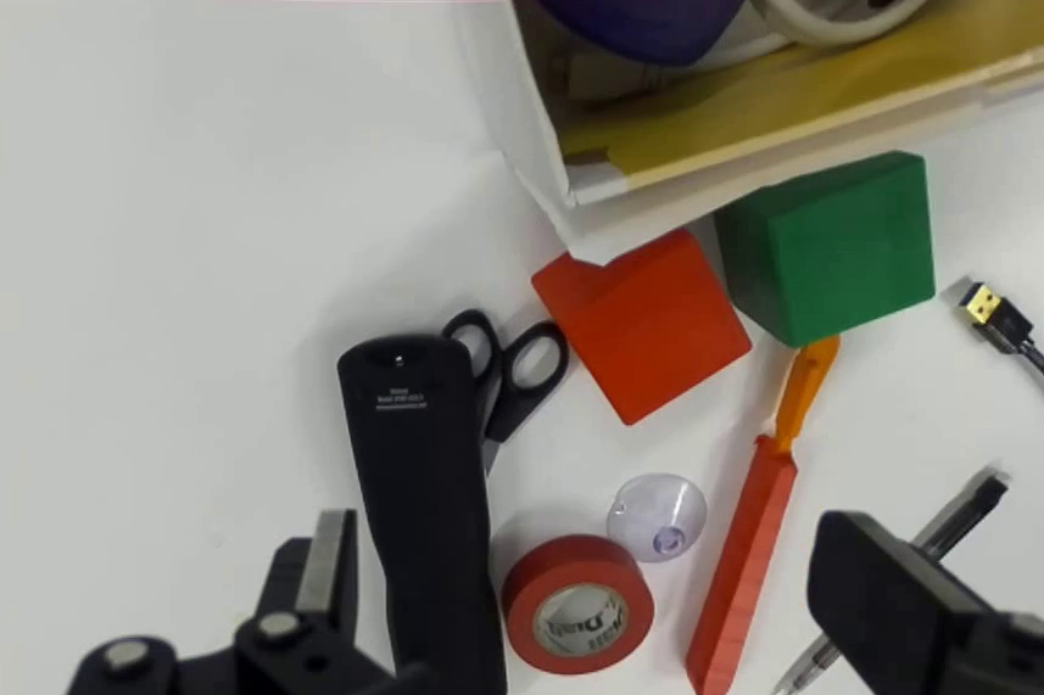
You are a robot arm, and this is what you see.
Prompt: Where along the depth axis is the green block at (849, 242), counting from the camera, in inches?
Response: ~10.4 inches

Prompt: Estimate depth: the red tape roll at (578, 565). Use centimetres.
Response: ~35.6 centimetres

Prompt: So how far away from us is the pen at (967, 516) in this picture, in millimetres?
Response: ~375 millimetres

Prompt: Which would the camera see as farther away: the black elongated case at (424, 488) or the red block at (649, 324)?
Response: The black elongated case

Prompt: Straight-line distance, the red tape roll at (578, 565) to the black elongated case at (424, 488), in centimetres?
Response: ~8.3 centimetres

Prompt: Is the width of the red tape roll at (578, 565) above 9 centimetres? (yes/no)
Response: No

